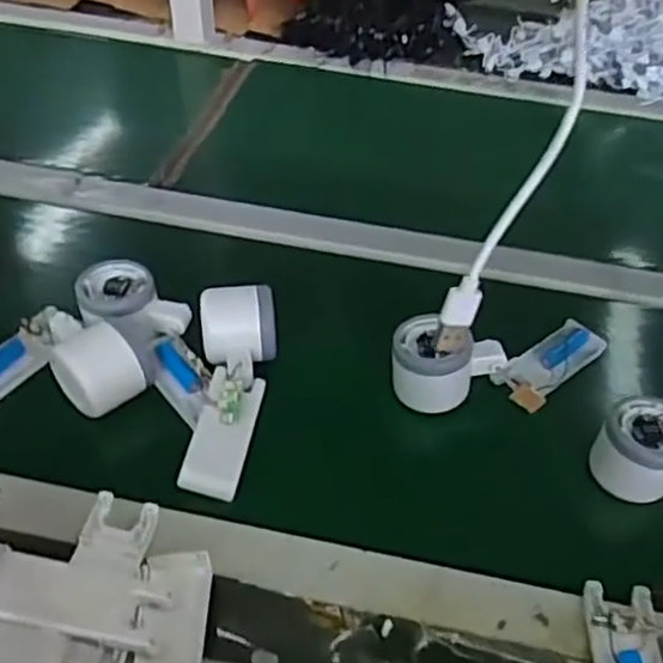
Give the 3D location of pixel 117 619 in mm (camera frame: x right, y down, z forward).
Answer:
(-121, 163, 403)

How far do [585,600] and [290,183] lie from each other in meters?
0.71

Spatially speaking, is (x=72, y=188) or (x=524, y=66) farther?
(x=524, y=66)

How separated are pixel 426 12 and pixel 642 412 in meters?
0.72

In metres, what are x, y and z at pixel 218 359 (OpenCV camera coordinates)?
(-0.085, 0.023, 0.553)

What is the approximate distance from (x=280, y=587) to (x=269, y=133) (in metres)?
0.69

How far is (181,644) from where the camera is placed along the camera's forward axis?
395 mm

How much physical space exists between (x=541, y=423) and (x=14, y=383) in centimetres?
39.7

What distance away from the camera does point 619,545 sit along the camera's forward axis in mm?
499

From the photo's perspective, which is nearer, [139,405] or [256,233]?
[139,405]

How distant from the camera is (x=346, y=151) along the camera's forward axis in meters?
0.98

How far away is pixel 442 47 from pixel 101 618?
0.82 m

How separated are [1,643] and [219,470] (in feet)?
0.56

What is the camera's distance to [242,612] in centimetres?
41.9

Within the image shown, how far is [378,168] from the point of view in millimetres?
968

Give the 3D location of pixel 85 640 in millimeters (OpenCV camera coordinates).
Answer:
(-136, 171, 393)

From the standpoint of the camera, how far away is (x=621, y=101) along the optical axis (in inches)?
36.53

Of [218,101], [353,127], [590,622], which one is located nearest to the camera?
[590,622]

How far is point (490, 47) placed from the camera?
37.98 inches

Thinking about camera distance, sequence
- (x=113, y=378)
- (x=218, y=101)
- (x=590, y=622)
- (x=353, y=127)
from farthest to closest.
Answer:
(x=353, y=127), (x=218, y=101), (x=113, y=378), (x=590, y=622)

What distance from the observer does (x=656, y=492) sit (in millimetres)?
492

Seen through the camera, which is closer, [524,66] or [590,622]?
[590,622]

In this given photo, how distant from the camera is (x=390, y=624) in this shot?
0.42 metres
